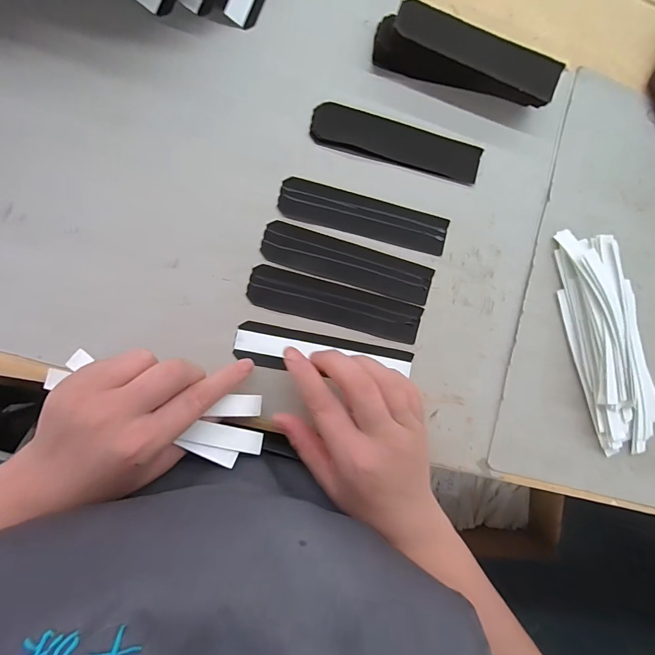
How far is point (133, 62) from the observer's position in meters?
0.266

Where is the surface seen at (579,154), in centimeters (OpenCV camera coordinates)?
(22.5, -15.6, 33.3)

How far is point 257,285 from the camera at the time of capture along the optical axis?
290 mm

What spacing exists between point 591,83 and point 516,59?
0.095 meters

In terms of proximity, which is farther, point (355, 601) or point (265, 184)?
point (265, 184)

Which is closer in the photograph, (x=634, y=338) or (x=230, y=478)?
(x=230, y=478)

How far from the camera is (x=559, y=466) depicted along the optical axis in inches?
13.67

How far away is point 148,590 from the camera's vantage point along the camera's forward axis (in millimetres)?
161

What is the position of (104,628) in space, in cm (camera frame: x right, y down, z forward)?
(-8.4, 11.2, 14.6)

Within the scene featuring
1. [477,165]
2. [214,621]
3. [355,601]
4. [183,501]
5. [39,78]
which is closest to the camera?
[214,621]

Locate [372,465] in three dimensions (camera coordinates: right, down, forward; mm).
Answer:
(28, 86, 241)

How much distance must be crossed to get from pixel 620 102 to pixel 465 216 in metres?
0.186

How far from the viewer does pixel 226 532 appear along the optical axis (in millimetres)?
191

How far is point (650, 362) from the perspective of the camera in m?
0.350

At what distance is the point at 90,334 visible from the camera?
0.271 metres

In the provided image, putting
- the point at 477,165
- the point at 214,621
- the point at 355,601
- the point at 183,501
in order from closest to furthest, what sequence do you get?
the point at 214,621, the point at 355,601, the point at 183,501, the point at 477,165

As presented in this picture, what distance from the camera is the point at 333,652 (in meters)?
0.171

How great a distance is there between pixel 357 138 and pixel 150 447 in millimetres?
268

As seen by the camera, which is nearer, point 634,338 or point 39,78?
point 39,78

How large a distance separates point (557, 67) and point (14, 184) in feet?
1.381

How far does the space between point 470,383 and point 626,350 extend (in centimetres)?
13.8

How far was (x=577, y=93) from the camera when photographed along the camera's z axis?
33.1 centimetres

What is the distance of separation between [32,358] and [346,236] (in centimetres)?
24.4
